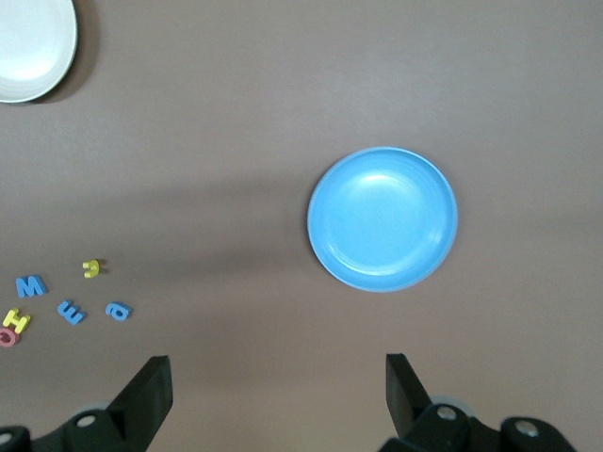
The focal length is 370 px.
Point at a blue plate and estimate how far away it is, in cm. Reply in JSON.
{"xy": [383, 217], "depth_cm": 50.6}
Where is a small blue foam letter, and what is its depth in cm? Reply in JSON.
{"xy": [30, 286], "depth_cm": 54.4}
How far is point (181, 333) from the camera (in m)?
0.563
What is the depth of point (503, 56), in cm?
45.6
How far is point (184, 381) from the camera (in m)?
0.584
